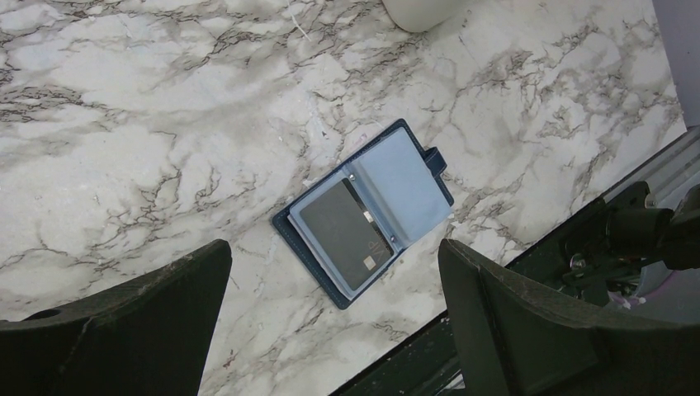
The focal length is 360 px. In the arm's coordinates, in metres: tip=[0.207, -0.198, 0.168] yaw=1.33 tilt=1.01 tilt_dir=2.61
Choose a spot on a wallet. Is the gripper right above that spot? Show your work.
Wallet: pixel (380, 201)
Spot straight below the gripper: (265, 238)
Error right in the picture ≈ 0.099 m
Error up in the picture ≈ 0.032 m
Picture right, in the arm's axes = (cos(yaw), sin(yaw)) = (cos(1.33), sin(1.33)) = (0.238, 0.971)
Picture up, in the arm's axes = (-sin(yaw), cos(yaw)) = (-0.971, 0.238)
Move = error right × picture right + error up × picture up = 0.099 × (0.238, 0.971) + 0.032 × (-0.971, 0.238) = (-0.008, 0.104) m
Target = tip + move = (0.207, -0.198) + (-0.008, 0.104) = (0.199, -0.094) m
Length of the move = √((-0.008)² + 0.104²) = 0.104 m
Lined up (within 0.02 m)? 0.104 ≥ 0.02, so no
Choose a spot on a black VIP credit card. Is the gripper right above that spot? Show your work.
Black VIP credit card: pixel (336, 216)
Spot straight below the gripper: (265, 238)
Error right in the picture ≈ 0.057 m
Error up in the picture ≈ 0.018 m
Picture right, in the arm's axes = (cos(yaw), sin(yaw)) = (cos(1.33), sin(1.33)) = (0.238, 0.971)
Picture up, in the arm's axes = (-sin(yaw), cos(yaw)) = (-0.971, 0.238)
Move = error right × picture right + error up × picture up = 0.057 × (0.238, 0.971) + 0.018 × (-0.971, 0.238) = (-0.004, 0.060) m
Target = tip + move = (0.207, -0.198) + (-0.004, 0.060) = (0.203, -0.138) m
Length of the move = √((-0.004)² + 0.060²) = 0.060 m
Lined up (within 0.02 m)? 0.060 ≥ 0.02, so no
